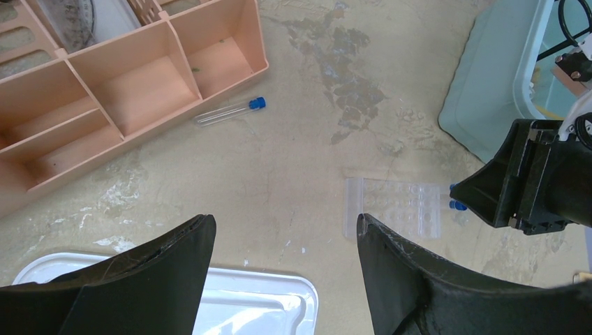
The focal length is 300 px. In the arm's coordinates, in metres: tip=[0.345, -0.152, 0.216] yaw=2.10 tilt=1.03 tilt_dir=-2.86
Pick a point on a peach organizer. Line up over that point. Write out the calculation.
Peach organizer: at (142, 69)
Where the gripper would land: (223, 217)
Gap right in the picture ≈ -0.088 m
Gap up in the picture ≈ 0.141 m
Picture right, in the arm's axes = (cos(yaw), sin(yaw)) = (cos(2.10), sin(2.10)) = (-0.505, 0.863)
Picture up, in the arm's axes = (-sin(yaw), cos(yaw)) = (-0.863, -0.505)
Move = gap right × picture right + gap up × picture up = -0.088 × (-0.505, 0.863) + 0.141 × (-0.863, -0.505) = (-0.077, -0.147) m
Target = tip + move = (0.345, -0.152) + (-0.077, -0.147) = (0.268, -0.299) m
Distance to move = √((-0.077)² + (-0.147)²) = 0.166 m
Lined up to begin with (within 0.02 m)? 0.166 ≥ 0.02, so no
